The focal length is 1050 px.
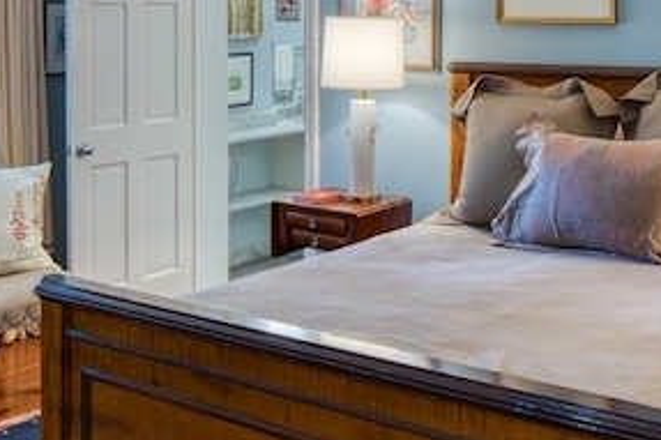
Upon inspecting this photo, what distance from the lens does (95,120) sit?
464cm

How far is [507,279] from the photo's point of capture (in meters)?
2.84

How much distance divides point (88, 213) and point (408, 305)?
2.43 m

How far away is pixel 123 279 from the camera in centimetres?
488

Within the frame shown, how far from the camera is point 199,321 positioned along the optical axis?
217 cm

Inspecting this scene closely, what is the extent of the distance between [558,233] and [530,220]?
105 mm

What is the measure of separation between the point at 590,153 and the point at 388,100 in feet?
4.95

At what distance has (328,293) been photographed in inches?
106

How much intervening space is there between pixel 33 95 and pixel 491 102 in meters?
2.23

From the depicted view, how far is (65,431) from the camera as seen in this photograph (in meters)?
2.48

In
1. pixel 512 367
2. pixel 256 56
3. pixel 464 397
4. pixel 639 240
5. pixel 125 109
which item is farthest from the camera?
pixel 256 56

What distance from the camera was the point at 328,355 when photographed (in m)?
1.95

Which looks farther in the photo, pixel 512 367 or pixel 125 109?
pixel 125 109

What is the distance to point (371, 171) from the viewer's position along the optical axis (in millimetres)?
4329

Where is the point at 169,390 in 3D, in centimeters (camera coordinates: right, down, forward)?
(-34, 36, 226)

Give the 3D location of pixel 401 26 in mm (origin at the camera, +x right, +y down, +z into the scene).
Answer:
(291, -787, 4231)

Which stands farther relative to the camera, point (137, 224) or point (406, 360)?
point (137, 224)

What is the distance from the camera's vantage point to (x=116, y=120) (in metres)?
4.75

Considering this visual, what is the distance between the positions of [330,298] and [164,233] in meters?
2.56

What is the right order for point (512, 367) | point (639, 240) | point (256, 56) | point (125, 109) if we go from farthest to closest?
point (256, 56), point (125, 109), point (639, 240), point (512, 367)

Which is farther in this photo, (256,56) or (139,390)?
(256,56)

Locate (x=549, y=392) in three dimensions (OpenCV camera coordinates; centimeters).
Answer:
(35, 27, 169)

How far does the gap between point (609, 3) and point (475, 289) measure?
5.39ft
